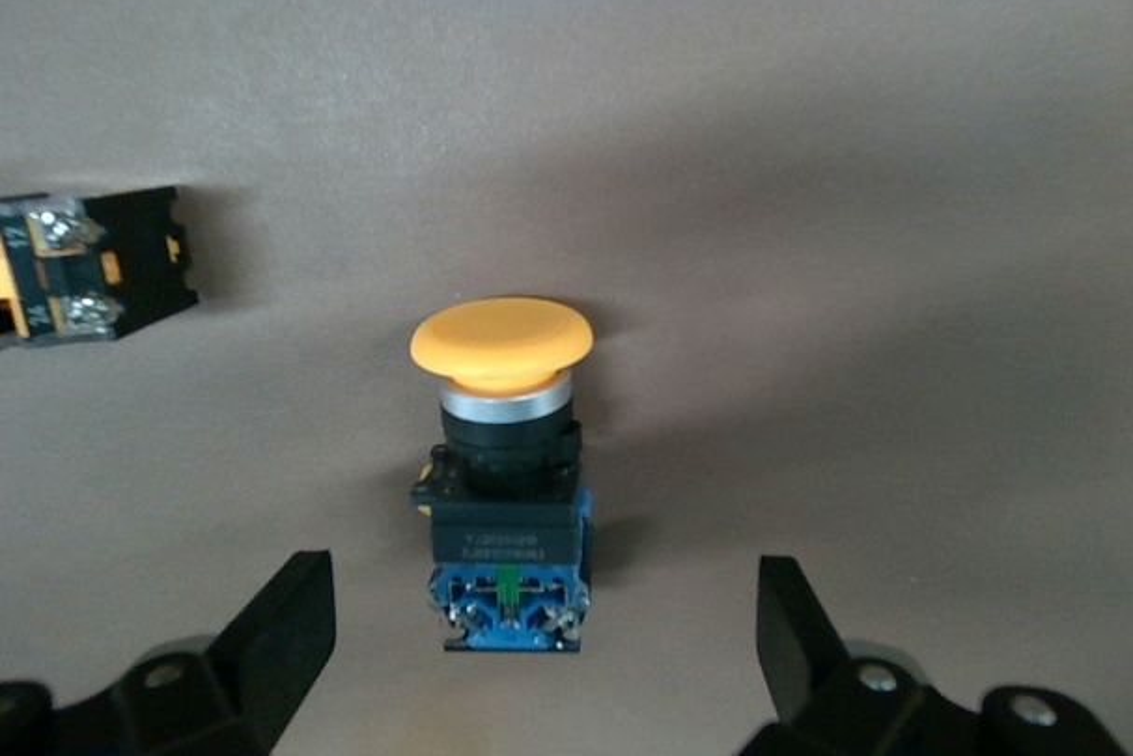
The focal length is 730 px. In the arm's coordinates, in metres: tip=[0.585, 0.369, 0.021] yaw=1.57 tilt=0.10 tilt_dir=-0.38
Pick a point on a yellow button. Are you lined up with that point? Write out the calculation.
Yellow button: pixel (503, 467)
Spot straight below the gripper: (554, 573)
Error right in the image ≈ -0.010 m
Error up in the image ≈ 0.027 m
Image right, in the arm's axes = (cos(yaw), sin(yaw)) = (cos(1.57), sin(1.57)) = (0.001, 1.000)
Image up, in the arm's axes = (-sin(yaw), cos(yaw)) = (-1.000, 0.001)
Move = error right * image right + error up * image up = -0.010 * (0.001, 1.000) + 0.027 * (-1.000, 0.001) = (-0.027, -0.010) m
Target = tip + move = (0.585, 0.369) + (-0.027, -0.010) = (0.558, 0.359) m
Length of the move = sqrt((-0.027)^2 + (-0.010)^2) = 0.029 m
Lined up (within 0.02 m)? 0.029 >= 0.02, so no
